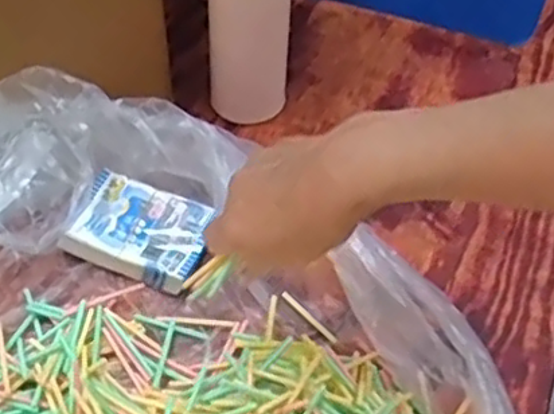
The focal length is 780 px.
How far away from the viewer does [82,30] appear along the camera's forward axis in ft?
2.077

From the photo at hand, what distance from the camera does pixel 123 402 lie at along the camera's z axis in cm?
50.8

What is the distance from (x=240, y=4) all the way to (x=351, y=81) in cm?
17.0

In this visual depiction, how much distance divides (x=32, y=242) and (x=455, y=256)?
32.2 centimetres

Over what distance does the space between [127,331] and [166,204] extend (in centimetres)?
10.8

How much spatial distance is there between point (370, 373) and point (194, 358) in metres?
0.121

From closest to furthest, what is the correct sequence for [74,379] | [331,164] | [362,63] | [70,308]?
[331,164] < [74,379] < [70,308] < [362,63]

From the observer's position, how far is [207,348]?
0.558 meters

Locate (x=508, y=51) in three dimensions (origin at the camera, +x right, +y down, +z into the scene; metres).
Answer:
(0.231, -0.156, 0.799)

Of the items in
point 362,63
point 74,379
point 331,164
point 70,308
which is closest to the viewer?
point 331,164

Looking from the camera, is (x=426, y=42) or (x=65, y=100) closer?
(x=65, y=100)

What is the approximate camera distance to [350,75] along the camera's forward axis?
76.4 cm

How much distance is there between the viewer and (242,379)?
51.5 centimetres

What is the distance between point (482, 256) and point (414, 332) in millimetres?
129

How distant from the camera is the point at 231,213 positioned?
450 mm

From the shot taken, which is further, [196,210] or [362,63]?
[362,63]

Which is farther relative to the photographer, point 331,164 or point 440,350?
point 440,350

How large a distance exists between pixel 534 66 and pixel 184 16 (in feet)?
1.168

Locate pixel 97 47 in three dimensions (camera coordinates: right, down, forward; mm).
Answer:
(-151, -134, 646)

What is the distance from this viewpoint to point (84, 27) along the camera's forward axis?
2.075 ft

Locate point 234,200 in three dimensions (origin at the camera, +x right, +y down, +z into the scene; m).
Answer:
(-0.025, -0.004, 0.451)

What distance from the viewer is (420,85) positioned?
767 mm

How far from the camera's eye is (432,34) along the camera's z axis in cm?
81.6
